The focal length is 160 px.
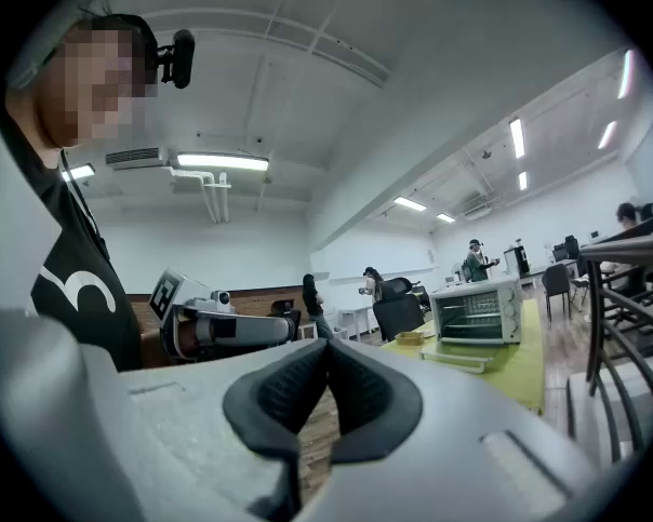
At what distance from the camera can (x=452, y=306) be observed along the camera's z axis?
744mm

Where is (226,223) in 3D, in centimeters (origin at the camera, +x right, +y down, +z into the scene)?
(-199.9, -74.9, 290.6)

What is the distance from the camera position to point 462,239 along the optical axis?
193.06 inches

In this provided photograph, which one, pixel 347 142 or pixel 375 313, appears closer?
pixel 375 313

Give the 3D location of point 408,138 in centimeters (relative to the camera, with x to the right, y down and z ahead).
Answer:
(84.7, -127.3, 133.6)

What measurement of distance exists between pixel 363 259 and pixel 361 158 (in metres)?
2.555

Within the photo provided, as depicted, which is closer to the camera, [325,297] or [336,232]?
[336,232]

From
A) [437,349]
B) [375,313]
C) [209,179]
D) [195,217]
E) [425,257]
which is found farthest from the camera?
[425,257]

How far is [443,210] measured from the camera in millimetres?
4727

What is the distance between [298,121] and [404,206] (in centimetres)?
356.0

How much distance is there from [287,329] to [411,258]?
216.73 inches

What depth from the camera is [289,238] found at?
3.414m

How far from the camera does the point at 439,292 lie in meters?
0.743

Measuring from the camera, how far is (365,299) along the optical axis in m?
3.803

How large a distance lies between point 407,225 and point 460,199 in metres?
2.056

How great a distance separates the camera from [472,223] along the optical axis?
457.2cm

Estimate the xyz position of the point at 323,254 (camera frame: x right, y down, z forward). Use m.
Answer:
(-0.060, -0.142, 3.541)

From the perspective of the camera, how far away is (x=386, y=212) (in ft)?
14.140

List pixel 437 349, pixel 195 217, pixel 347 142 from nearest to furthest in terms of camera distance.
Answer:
pixel 437 349
pixel 347 142
pixel 195 217

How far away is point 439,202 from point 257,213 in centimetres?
538.8

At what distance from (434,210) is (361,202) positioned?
13.051 feet

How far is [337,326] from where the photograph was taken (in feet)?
10.816

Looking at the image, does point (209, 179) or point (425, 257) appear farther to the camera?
point (425, 257)
